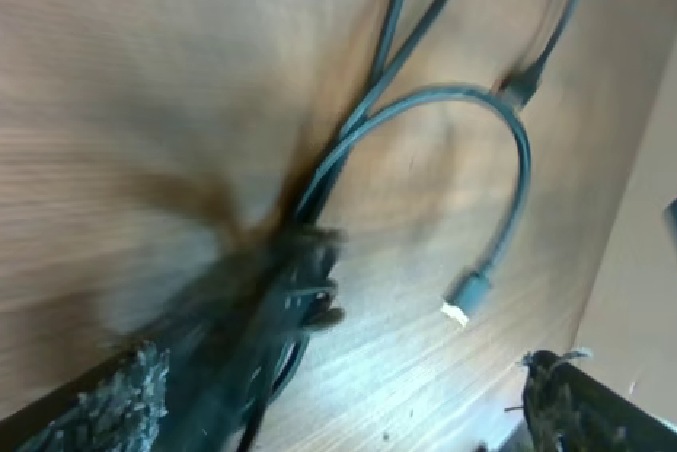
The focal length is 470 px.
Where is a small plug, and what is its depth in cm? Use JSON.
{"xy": [463, 298], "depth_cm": 37.9}
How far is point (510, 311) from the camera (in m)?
0.506
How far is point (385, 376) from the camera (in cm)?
32.5
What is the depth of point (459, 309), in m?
0.386
